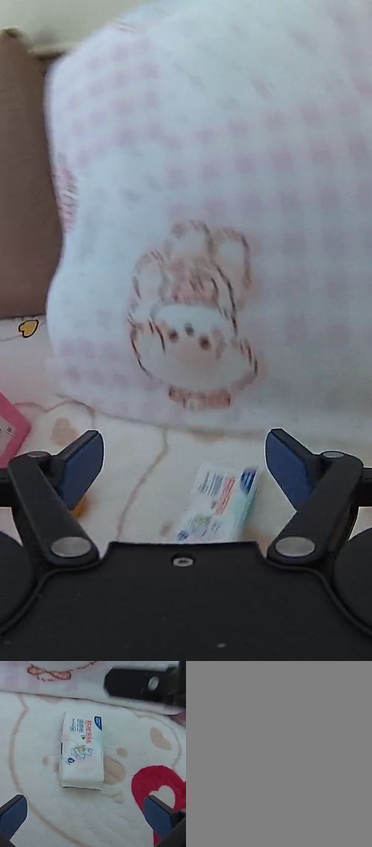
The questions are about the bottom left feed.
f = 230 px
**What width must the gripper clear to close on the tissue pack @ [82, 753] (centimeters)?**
approximately 4.5 cm

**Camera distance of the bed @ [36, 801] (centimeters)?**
approximately 20.8 cm

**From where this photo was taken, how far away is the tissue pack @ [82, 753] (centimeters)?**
approximately 22.9 cm

